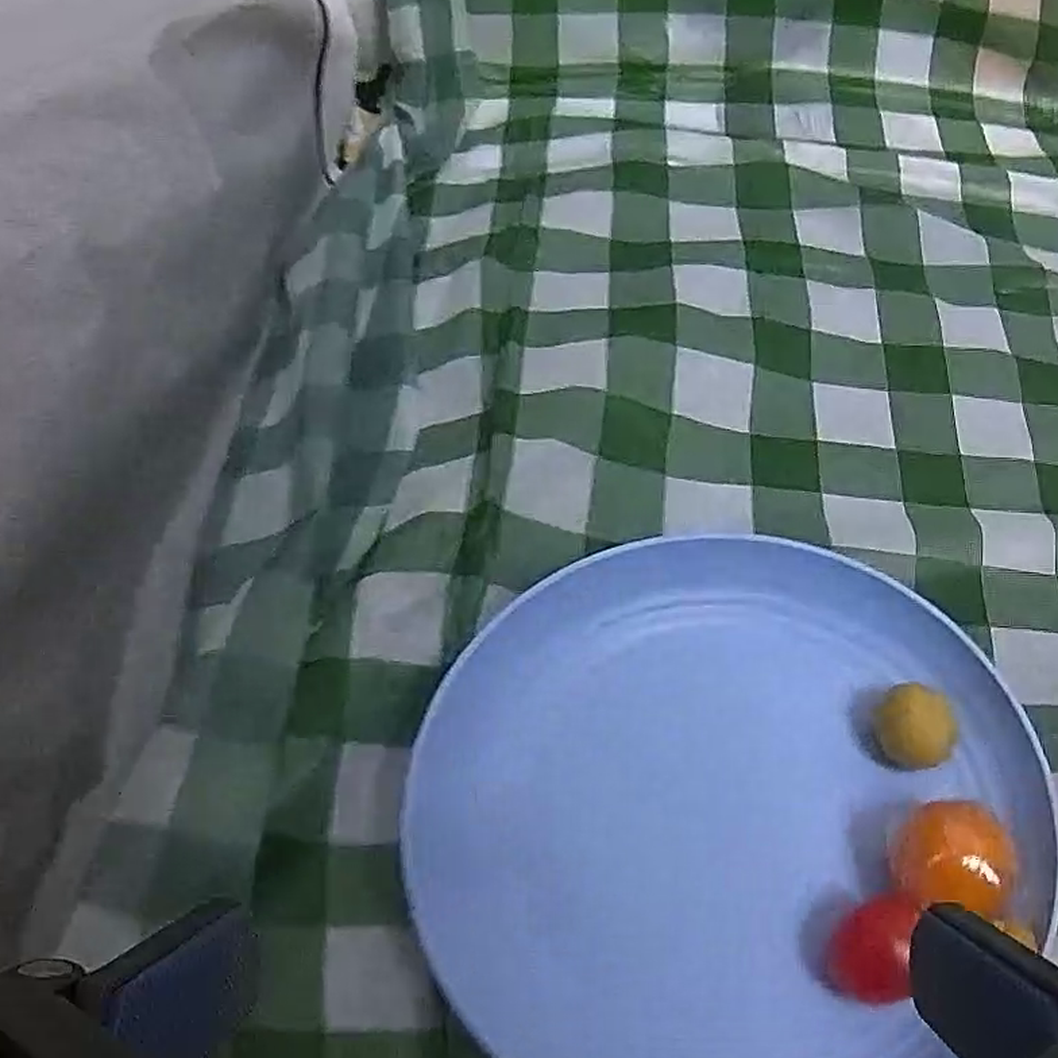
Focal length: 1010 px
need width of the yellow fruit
about 1.1 in
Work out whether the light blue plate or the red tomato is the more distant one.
the light blue plate
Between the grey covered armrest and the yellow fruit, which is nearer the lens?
the grey covered armrest
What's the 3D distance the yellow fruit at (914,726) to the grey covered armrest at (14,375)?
about 11.6 in
